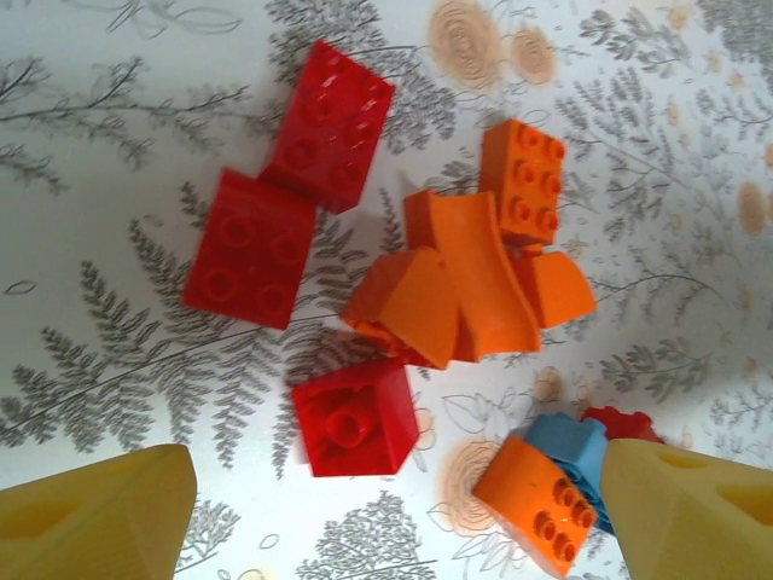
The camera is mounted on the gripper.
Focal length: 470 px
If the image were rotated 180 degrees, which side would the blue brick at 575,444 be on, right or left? left
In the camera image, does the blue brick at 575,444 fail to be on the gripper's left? yes
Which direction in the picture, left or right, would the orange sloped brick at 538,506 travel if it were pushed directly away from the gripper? right
